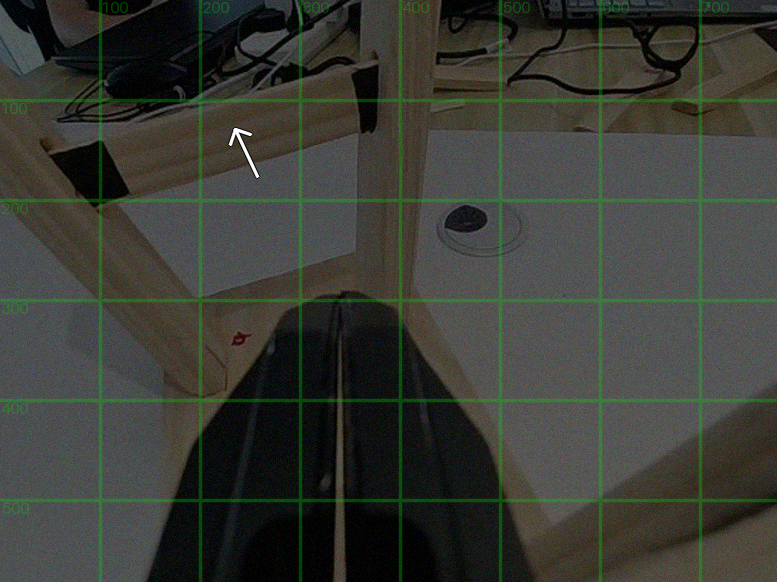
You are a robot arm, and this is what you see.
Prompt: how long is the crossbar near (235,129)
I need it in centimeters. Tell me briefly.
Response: The estimate for the length of the crossbar near (235,129) is 11.0 centimeters.

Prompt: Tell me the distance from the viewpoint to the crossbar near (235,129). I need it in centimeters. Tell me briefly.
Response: Measured from the camera, the crossbar near (235,129) is 16.3 centimeters away.

